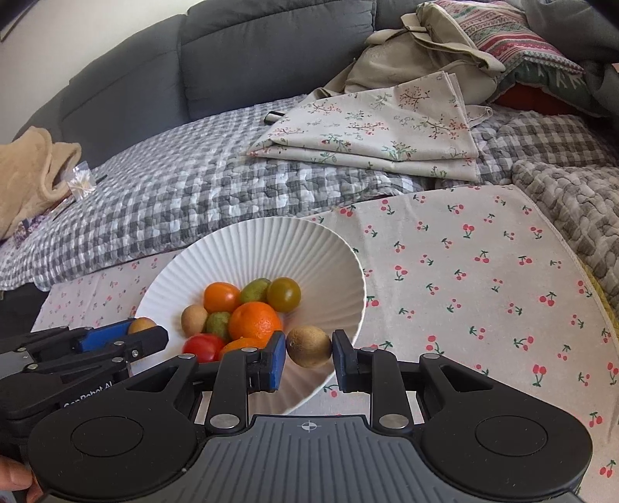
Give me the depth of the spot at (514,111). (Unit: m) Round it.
0.35
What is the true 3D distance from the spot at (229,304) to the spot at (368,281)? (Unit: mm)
129
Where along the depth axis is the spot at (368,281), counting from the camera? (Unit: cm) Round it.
27
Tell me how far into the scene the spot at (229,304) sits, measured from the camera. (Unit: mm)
250
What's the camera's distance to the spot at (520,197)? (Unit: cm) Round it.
26
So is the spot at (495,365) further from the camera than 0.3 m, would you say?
no
